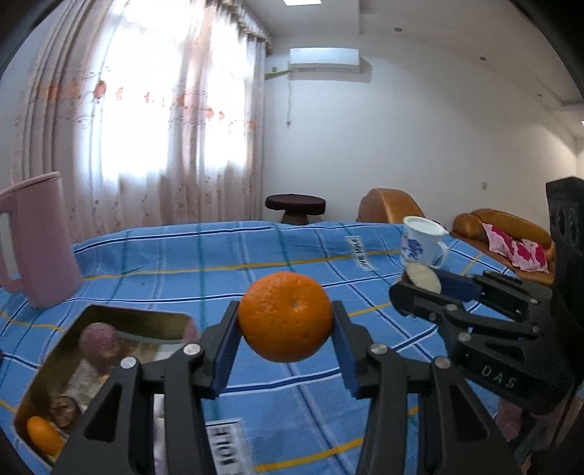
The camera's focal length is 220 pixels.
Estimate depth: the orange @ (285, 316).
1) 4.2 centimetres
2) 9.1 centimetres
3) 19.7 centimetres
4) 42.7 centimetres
2) 9.1 centimetres
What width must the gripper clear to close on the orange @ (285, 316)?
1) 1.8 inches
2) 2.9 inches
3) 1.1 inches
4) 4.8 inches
1) 1.8 inches
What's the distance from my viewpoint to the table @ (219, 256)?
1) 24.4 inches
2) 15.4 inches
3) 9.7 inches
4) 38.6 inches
2) 15.4 inches
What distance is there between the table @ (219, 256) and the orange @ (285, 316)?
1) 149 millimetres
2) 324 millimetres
2) 324 millimetres
